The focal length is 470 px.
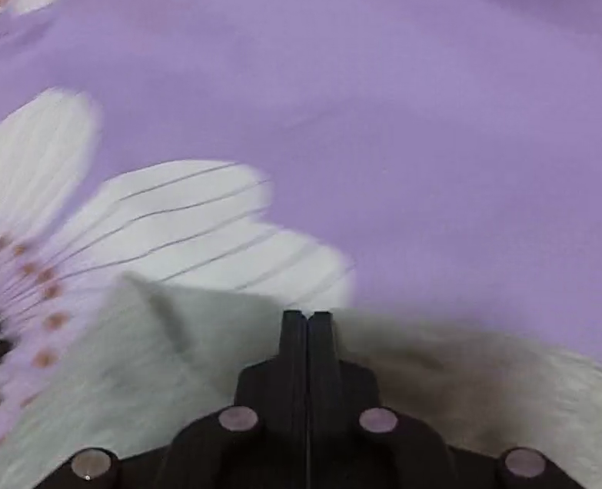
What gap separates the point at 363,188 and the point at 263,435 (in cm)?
9.0

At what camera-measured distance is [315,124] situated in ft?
0.505

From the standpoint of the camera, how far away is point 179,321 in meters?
0.135

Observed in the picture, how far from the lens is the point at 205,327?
134mm

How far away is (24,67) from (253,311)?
171mm

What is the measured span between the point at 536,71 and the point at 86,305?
0.592 feet

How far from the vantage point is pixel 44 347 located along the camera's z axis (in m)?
0.130

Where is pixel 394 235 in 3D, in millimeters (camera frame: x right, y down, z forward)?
(29, -3, 144)

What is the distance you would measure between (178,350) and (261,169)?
6.3cm

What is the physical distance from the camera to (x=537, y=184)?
0.147m

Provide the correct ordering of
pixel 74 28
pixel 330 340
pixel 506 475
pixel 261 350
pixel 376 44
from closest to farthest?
pixel 506 475 → pixel 330 340 → pixel 261 350 → pixel 376 44 → pixel 74 28

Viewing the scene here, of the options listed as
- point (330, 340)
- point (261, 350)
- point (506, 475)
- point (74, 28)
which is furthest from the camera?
point (74, 28)

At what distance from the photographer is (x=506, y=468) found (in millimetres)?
68

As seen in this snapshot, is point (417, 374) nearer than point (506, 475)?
No

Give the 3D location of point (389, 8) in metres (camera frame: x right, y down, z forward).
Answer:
(0.033, -0.088, 0.159)

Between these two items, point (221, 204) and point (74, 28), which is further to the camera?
point (74, 28)

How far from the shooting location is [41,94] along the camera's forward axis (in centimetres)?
17.8

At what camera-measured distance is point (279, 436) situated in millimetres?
80

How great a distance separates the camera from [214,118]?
15.6 centimetres

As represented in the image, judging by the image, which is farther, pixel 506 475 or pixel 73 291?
pixel 73 291

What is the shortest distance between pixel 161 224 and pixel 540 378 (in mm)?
128

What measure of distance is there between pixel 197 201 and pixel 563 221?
12.3cm

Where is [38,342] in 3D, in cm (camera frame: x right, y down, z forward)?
(-8.3, 3.2, 13.1)
